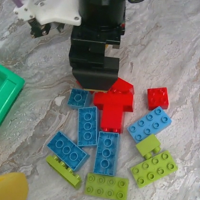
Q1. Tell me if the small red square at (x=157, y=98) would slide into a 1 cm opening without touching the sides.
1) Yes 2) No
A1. 2) No

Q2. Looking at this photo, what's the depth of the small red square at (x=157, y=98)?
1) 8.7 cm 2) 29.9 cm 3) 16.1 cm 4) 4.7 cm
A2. 2) 29.9 cm

